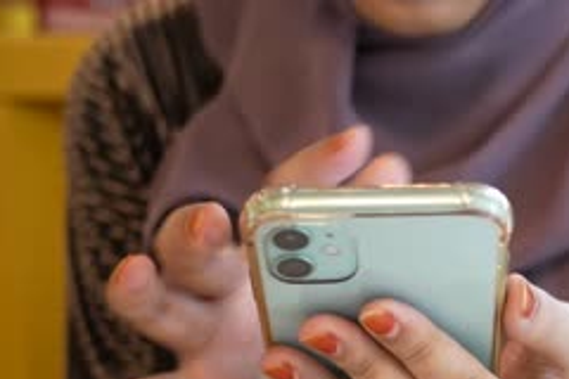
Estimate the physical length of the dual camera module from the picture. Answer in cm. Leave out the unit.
2.7
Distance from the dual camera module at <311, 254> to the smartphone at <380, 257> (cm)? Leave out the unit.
2.1
